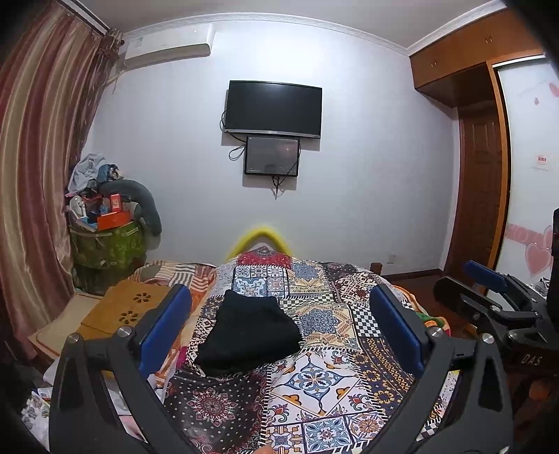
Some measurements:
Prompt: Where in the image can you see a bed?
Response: x=325, y=381

